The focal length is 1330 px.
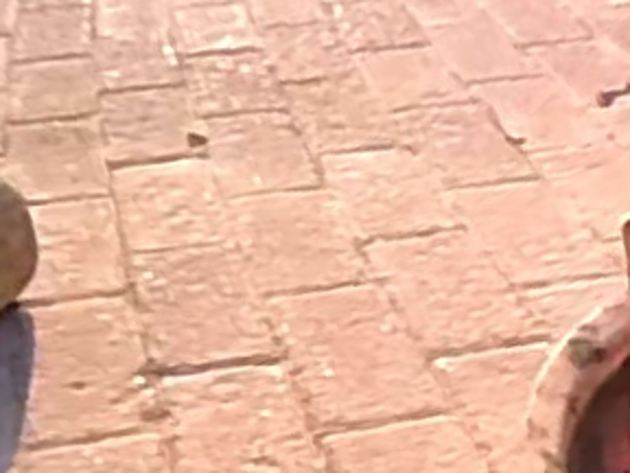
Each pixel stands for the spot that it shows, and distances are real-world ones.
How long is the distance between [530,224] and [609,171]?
0.130 m

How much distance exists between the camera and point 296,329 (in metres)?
1.020

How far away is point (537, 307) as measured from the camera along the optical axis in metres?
1.035

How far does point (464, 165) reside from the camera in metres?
1.264

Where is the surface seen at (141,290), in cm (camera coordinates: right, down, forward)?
(-14.0, 4.3, 107.4)

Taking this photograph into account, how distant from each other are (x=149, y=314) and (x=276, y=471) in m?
0.222

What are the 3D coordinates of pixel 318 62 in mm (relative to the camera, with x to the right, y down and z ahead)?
(4, -195, 1499)

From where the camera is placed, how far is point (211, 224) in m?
1.175

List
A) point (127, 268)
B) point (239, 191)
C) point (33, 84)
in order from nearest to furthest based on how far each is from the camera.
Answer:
1. point (127, 268)
2. point (239, 191)
3. point (33, 84)

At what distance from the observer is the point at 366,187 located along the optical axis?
124.0cm

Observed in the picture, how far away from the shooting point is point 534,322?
1016mm

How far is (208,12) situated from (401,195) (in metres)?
0.581

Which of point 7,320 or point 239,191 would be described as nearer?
point 7,320

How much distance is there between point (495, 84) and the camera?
142.5 cm

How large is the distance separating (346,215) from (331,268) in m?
0.094

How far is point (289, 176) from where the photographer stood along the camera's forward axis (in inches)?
49.54

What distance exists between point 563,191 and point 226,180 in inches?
12.24

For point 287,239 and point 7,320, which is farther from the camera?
point 287,239

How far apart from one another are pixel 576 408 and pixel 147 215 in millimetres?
623

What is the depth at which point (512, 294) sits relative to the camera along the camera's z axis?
1049 mm

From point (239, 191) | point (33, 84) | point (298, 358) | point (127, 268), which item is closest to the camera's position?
point (298, 358)

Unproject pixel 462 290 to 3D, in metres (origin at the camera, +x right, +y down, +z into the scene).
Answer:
(0.118, 0.043, 1.056)

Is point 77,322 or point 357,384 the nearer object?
point 357,384
